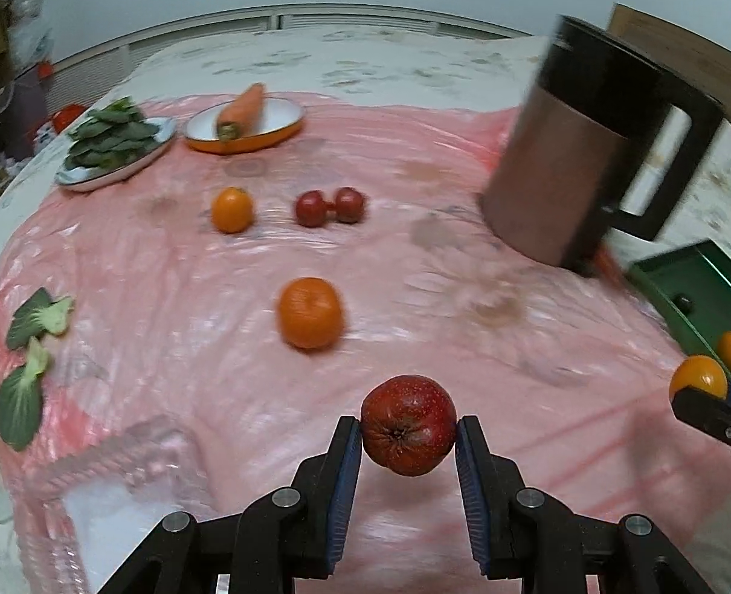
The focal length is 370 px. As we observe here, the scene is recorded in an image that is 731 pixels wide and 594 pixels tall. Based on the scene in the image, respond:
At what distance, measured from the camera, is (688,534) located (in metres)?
0.136

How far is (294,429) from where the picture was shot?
19.8cm

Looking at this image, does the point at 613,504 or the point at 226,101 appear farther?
the point at 226,101

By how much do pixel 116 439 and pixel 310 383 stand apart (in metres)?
0.126

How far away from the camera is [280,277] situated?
0.281 meters

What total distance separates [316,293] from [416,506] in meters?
0.136

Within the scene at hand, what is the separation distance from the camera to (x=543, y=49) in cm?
94.3

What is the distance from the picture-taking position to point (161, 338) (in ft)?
0.765

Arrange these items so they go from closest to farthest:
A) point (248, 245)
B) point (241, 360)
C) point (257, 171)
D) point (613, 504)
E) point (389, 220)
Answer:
point (613, 504) → point (241, 360) → point (248, 245) → point (389, 220) → point (257, 171)

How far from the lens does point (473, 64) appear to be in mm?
908

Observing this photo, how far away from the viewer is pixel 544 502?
2.66 inches

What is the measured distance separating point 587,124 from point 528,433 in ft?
0.816

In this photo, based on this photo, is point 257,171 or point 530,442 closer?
point 530,442

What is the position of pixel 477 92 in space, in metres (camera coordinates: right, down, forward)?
(0.229, -0.453, 0.696)

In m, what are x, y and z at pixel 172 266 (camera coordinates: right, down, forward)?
(-0.159, -0.028, 0.276)

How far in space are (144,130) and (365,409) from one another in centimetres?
48.0

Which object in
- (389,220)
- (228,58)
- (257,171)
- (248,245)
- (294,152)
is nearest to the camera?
(248,245)

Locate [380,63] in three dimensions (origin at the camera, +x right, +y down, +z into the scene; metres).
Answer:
(0.020, -0.571, 0.776)

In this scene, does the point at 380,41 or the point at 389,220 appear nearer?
the point at 389,220

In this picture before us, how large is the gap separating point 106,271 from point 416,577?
31.9 cm

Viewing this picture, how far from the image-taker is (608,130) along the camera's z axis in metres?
0.237

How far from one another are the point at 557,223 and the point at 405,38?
1.110 metres

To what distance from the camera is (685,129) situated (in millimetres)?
176
